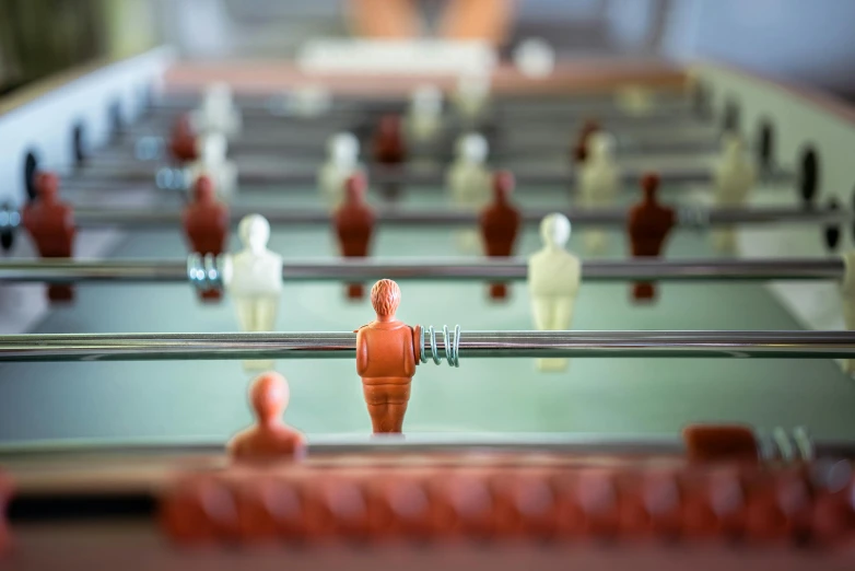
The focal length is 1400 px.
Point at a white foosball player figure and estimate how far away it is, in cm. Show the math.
Position in the image: (553, 283)
Edge pixels: (551, 370), (555, 213)
Apparent size = √((555 - 551)² + (370 - 213)²) = 157 px
Physical size ≈ 11.4 cm
Distance from the camera = focal length × physical size / apparent size = 1400 × 11.4 / 157 = 101.7 cm
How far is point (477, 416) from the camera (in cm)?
113.4
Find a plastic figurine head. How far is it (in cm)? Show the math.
Position in the image: (269, 396)
Edge pixels: (267, 422), (272, 371)
Apparent size = √((272 - 267)² + (422 - 371)²) = 51 px
Physical size ≈ 2.7 cm
Distance from the camera = focal length × physical size / apparent size = 1400 × 2.7 / 51 = 74.1 cm
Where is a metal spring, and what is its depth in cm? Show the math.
Position in the image: (786, 445)
Edge pixels: (758, 443), (813, 446)
Apparent size = √((813 - 758)² + (446 - 443)²) = 55 px
Physical size ≈ 3.0 cm
Distance from the camera = focal length × physical size / apparent size = 1400 × 3.0 / 55 = 76.4 cm
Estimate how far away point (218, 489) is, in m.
0.66
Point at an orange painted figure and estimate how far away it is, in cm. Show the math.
Position in the image: (386, 359)
Edge pixels: (386, 280), (387, 431)
Apparent size = √((387 - 386)² + (431 - 280)²) = 151 px
Physical size ≈ 9.1 cm
Distance from the camera = focal length × physical size / apparent size = 1400 × 9.1 / 151 = 84.4 cm
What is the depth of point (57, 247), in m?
1.19
